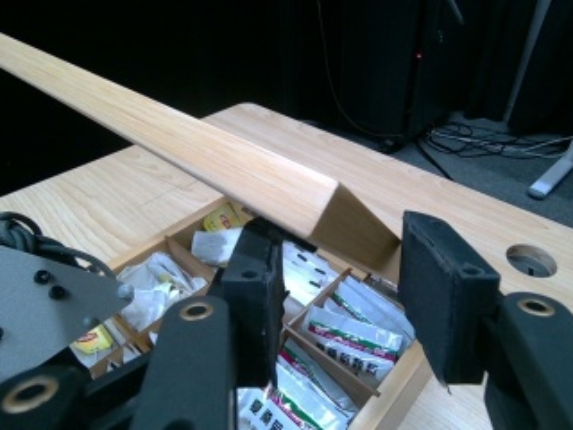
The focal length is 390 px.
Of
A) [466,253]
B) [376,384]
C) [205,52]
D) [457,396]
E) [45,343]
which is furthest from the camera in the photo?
[205,52]

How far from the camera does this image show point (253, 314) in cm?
7.4

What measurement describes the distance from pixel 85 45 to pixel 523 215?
1086mm

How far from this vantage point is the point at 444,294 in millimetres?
73

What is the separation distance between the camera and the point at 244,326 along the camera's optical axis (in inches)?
2.94

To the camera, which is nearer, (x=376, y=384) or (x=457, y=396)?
(x=376, y=384)

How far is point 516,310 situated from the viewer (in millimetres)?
65

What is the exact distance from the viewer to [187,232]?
0.342 m

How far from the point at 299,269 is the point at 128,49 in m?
1.059

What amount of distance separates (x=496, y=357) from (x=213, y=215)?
12.14 inches

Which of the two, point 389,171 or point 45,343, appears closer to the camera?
point 45,343

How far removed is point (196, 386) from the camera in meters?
0.053

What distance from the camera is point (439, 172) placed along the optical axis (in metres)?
1.772

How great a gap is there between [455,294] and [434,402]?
0.261 metres

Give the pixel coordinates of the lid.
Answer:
[154, 135]

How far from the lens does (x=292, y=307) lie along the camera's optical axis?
10.90 inches

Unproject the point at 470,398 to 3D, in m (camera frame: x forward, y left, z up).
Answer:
(0.284, -0.139, -0.139)

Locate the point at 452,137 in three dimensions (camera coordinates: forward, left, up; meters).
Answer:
(2.051, -0.898, 0.422)
